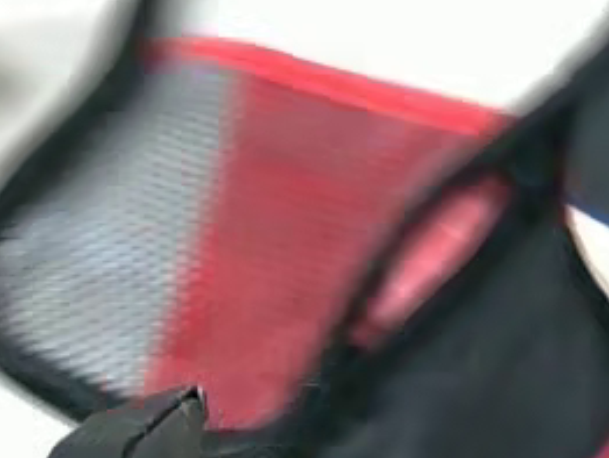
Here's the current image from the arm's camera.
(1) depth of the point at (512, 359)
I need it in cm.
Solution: Close to 18.7 cm.
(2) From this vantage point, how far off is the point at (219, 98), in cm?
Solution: 26.7 cm, roughly.
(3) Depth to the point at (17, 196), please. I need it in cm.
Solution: The point at (17, 196) sits about 26.5 cm away.
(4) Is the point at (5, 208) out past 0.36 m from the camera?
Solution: no
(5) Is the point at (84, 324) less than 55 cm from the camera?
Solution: yes
